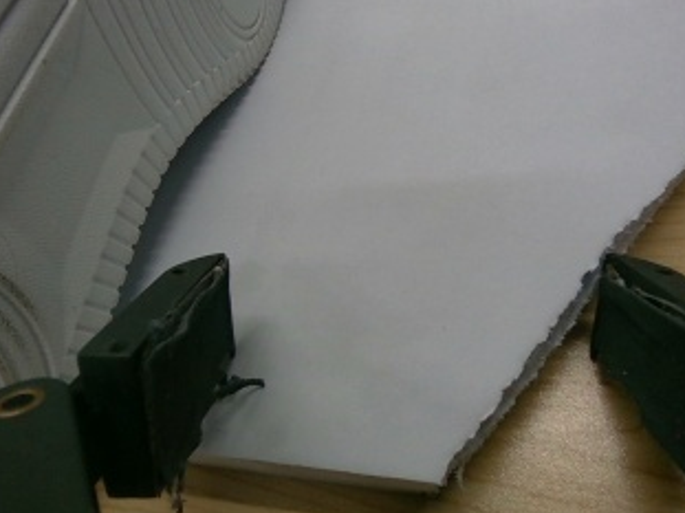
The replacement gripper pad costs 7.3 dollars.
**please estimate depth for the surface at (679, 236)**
0.110 m, roughly.

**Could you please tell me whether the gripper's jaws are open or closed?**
The gripper's jaws are open.

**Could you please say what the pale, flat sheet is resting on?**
A wooden surface

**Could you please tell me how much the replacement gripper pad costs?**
7.3 dollars

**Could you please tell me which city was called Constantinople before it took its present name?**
Istanbul

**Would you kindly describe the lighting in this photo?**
Dim and soft

